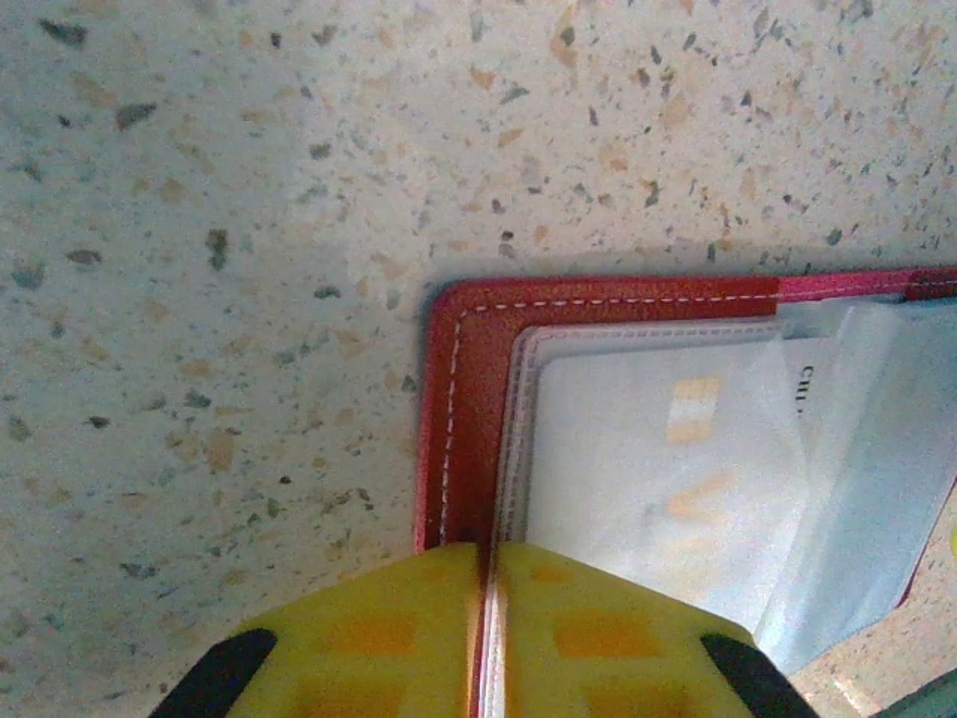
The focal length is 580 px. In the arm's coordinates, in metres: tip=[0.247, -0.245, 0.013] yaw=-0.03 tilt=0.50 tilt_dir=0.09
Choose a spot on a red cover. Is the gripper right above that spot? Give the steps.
Red cover: pixel (461, 374)
Where the gripper would land: (474, 555)
Error right in the picture ≈ -0.003 m
Error up in the picture ≈ 0.035 m
Picture right, in the arm's axes = (cos(yaw), sin(yaw)) = (cos(-0.03), sin(-0.03)) = (1.000, -0.030)
Picture up, in the arm's axes = (-sin(yaw), cos(yaw)) = (0.030, 1.000)
Move = error right · picture right + error up · picture up = -0.003 · (1.000, -0.030) + 0.035 · (0.030, 1.000) = (-0.002, 0.035) m
Goal = tip + move = (0.247, -0.245) + (-0.002, 0.035) = (0.245, -0.210) m
Distance to move = √((-0.002)² + 0.035²) = 0.035 m
Lined up (within 0.02 m)? 0.035 ≥ 0.02, so no
